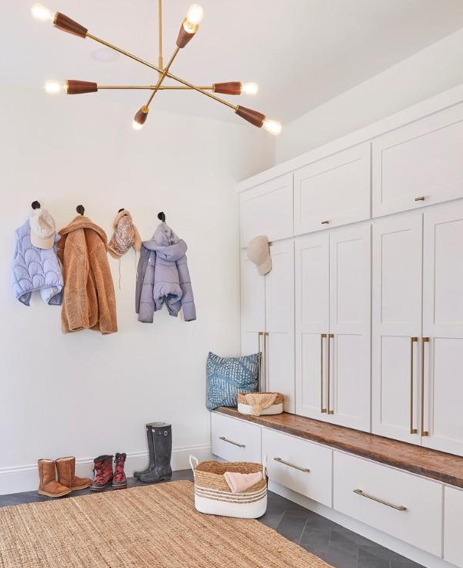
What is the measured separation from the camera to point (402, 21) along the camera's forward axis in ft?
9.67

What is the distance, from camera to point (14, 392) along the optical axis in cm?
369

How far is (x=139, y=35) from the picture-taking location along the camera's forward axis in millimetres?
3115

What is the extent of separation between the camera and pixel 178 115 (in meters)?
4.35

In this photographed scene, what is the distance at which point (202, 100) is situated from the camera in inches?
159

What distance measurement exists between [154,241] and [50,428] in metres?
1.50

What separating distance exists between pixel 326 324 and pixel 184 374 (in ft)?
4.36

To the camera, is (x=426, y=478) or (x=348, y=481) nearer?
(x=426, y=478)

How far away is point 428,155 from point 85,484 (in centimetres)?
296

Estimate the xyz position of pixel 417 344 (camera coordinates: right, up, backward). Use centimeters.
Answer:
(95, -31, -283)

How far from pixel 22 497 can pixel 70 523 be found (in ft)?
2.68

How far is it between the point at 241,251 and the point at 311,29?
6.26 ft

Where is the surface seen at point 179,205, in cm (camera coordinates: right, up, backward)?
(-41, 61, -437)

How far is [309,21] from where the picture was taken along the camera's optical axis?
2.95 meters

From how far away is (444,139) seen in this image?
8.94 feet

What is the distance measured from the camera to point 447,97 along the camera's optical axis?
2.68 meters

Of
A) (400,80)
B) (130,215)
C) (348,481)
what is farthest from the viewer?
(130,215)

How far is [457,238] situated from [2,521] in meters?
2.74

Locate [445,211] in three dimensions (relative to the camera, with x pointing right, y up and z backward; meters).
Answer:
(1.04, 0.35, -2.71)

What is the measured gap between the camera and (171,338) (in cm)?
426

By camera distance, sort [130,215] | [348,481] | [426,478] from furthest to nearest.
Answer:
[130,215] > [348,481] > [426,478]

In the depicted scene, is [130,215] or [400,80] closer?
[400,80]

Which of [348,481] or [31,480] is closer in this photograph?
[348,481]
